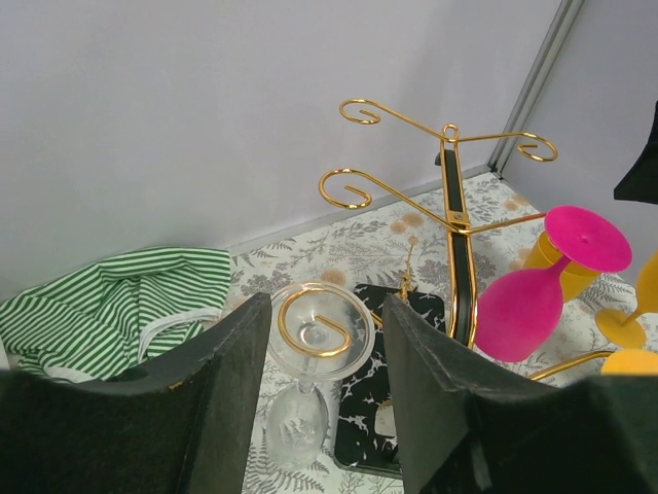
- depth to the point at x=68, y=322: 21 in
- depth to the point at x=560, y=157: 32 in
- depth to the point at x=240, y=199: 25 in
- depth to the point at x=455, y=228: 13 in
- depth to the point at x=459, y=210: 14 in
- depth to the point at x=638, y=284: 22 in
